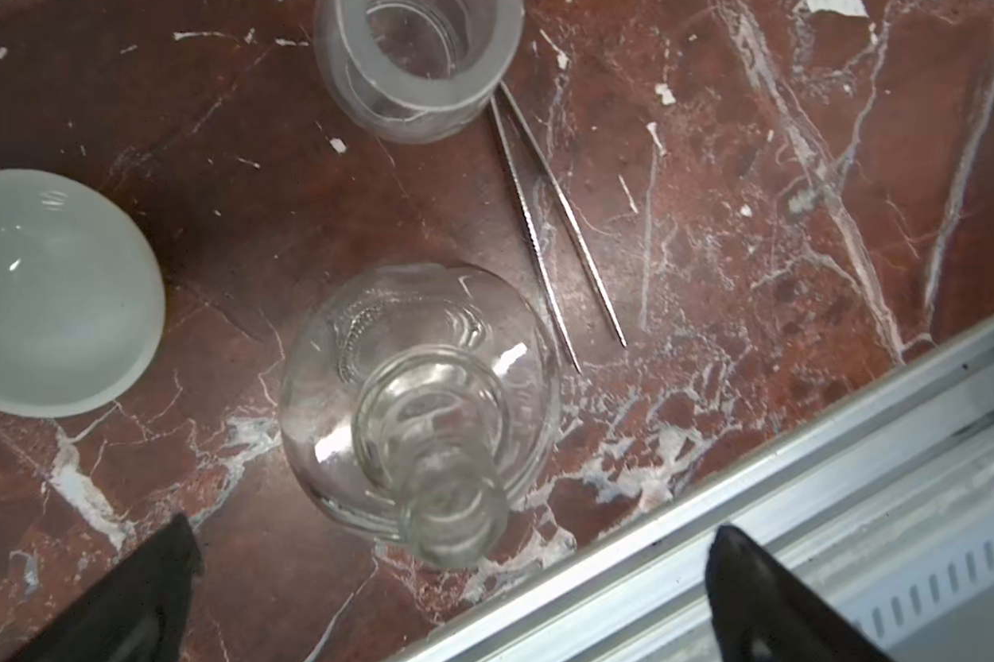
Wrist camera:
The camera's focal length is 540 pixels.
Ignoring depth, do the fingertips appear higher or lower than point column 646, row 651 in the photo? higher
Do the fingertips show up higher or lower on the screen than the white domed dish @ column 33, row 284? lower
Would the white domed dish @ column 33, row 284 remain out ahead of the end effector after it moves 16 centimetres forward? no
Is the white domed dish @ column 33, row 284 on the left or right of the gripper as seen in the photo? left
